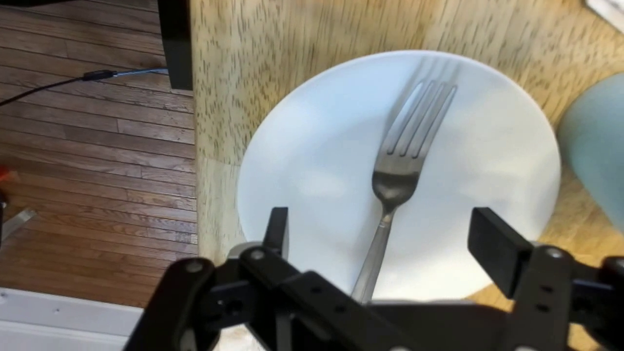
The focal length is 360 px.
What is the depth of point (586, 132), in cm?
16.9
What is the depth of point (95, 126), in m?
1.25
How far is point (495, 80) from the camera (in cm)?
16.6
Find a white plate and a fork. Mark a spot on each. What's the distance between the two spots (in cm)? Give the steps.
White plate: pixel (493, 164), depth ≈ 19.2 cm
Fork: pixel (406, 144), depth ≈ 19.6 cm
Gap across the image ≈ 4.7 cm
Depth gap = 19.6 - 19.2 = 0.4 cm
Straight-line distance = √(gap across the image² + depth gap²) = √(4.7² + 0.4²) = 4.7 cm
